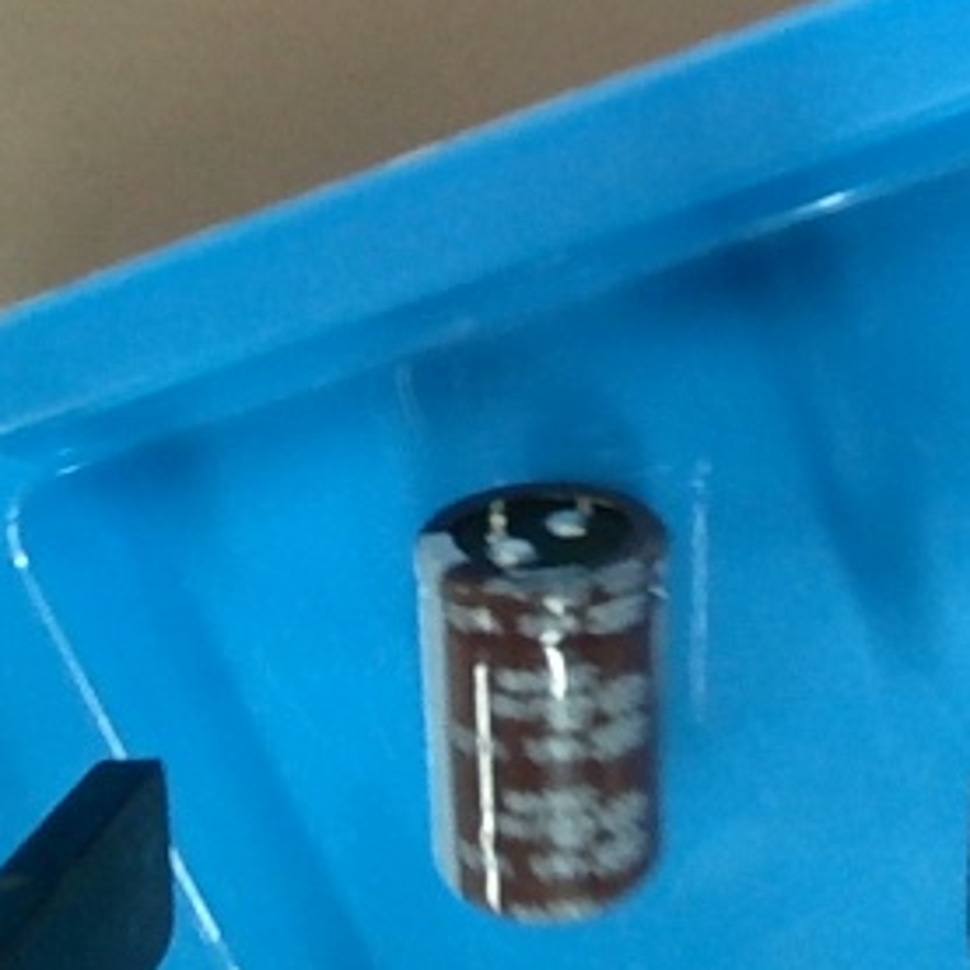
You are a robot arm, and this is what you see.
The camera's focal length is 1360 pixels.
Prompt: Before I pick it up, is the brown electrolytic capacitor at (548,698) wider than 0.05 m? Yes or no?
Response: No

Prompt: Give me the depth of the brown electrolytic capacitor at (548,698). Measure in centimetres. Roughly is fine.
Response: I'd estimate 16 cm.

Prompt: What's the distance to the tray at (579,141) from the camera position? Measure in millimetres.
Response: The tray at (579,141) sits about 132 mm away.

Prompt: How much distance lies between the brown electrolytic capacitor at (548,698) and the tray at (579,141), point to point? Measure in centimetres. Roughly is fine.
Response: Around 7 cm, point to point.

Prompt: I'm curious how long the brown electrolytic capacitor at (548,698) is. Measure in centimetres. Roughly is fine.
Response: Approximately 5 cm.

